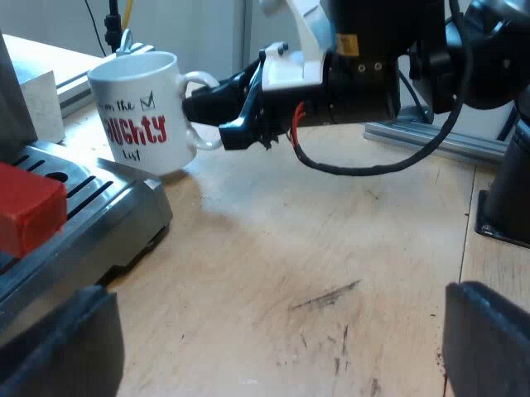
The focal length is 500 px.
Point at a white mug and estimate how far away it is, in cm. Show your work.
Position in the image: (141, 112)
Edge pixels: (144, 53), (179, 169)
Size in pixels = √((179 - 144)² + (169 - 53)²) = 121 px
Actual size ≈ 11.6 cm
Distance = focal length × actual size / size in pixels = 500 × 11.6 / 121 = 47.9 cm
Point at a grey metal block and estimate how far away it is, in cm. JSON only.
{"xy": [37, 103], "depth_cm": 49.2}
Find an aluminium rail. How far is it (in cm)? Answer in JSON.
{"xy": [476, 147], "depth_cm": 58.1}
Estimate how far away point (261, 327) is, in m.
0.362
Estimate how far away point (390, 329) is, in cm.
37.1
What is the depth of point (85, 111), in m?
0.606
